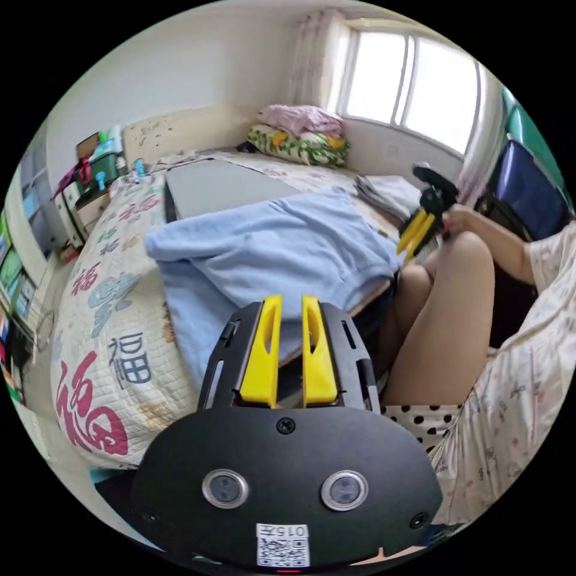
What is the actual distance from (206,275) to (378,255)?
1.599ft

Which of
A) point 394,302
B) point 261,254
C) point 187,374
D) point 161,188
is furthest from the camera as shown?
point 161,188

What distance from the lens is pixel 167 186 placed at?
769 mm

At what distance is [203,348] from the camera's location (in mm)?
253

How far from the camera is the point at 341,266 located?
400 millimetres

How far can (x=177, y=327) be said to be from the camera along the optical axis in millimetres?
268

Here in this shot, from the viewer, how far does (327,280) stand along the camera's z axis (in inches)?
14.52

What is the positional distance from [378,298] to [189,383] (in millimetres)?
491

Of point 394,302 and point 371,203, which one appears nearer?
point 394,302

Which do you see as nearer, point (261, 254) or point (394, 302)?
point (261, 254)

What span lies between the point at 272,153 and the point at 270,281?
6.742 ft

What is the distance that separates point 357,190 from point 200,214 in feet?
2.982

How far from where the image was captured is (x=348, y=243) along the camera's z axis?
42.8cm

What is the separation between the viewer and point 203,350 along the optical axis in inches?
9.90

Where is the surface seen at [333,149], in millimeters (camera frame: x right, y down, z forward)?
(465, -1601, 1417)

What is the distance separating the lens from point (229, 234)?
384 mm

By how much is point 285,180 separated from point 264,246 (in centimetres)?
79.7

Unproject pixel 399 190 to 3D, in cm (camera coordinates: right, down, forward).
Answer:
(64.9, -62.0, 77.2)

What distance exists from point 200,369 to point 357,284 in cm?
38.6

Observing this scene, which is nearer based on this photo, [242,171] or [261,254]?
[261,254]

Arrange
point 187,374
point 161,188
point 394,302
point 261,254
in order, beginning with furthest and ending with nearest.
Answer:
point 161,188 > point 394,302 > point 261,254 > point 187,374

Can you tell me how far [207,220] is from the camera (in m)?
0.369

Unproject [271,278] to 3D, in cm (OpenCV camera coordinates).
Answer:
(-4.1, -3.0, 33.7)
